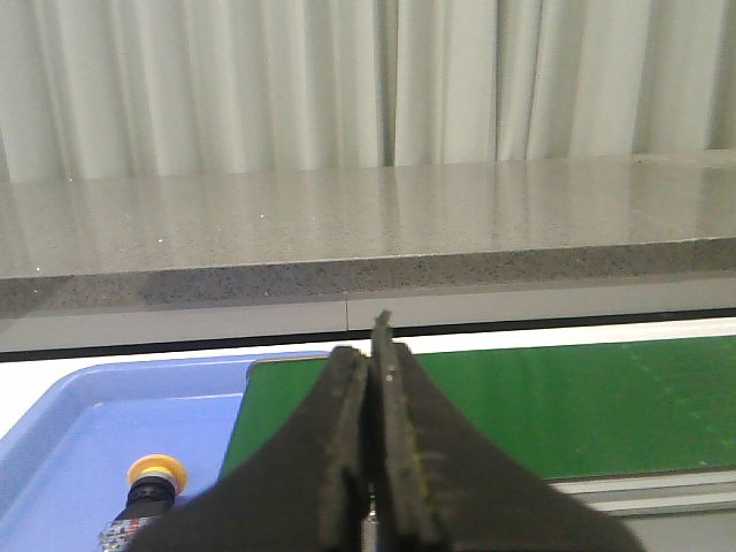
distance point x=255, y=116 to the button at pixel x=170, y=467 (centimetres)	83
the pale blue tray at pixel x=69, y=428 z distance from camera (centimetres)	48
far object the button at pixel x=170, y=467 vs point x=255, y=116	point x=255, y=116
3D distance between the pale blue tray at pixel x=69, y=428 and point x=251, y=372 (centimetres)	18
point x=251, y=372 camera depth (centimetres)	43
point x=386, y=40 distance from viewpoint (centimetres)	106
